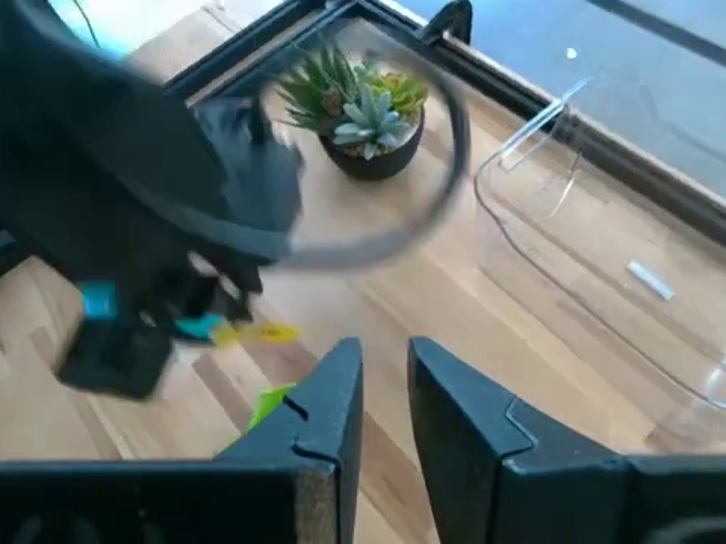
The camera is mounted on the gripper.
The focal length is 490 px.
- How much extra depth does the spot at pixel (611,37) have over the spot at pixel (250,423)?
- about 135.4 cm
- What depth would a depth sensor at the camera report for the spot at pixel (604,405)?
- about 38.6 cm
- hey which is further back, the spot at pixel (247,355) or the spot at pixel (383,50)
- the spot at pixel (383,50)
- Compute the depth of the spot at pixel (142,216) in camera coordinates.
- about 15.2 cm
- the spot at pixel (383,236) further than 20 cm from cam
(yes/no)
- yes
